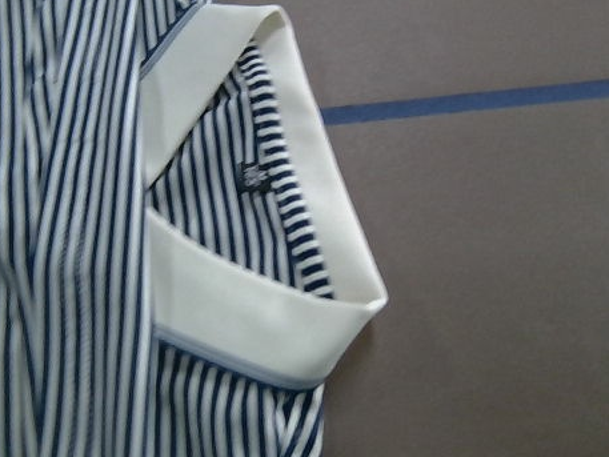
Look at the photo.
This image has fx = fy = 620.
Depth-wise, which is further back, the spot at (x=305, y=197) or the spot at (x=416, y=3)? The spot at (x=416, y=3)
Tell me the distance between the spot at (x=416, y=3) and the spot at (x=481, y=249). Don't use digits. Six inches
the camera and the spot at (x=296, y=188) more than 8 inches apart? Yes
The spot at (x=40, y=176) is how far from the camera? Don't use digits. Ten inches
